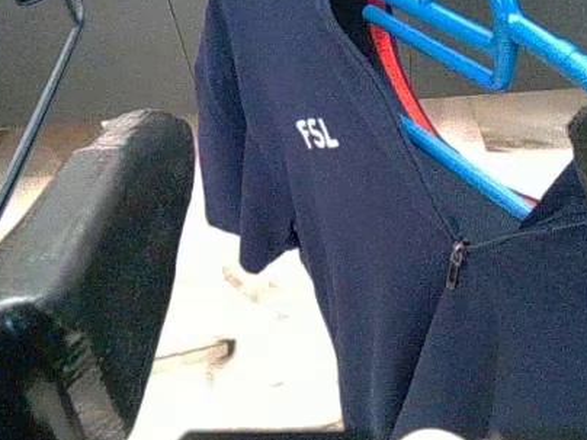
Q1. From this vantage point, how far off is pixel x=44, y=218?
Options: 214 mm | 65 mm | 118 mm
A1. 65 mm

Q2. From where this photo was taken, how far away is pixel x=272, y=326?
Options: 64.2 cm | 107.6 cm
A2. 107.6 cm

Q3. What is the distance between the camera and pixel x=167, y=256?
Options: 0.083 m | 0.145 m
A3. 0.083 m

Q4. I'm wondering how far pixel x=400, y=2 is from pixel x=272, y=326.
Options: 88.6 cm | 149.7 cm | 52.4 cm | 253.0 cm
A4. 88.6 cm

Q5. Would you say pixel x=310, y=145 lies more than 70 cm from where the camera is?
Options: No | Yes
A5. No

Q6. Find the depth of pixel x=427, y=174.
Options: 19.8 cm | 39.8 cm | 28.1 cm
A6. 28.1 cm

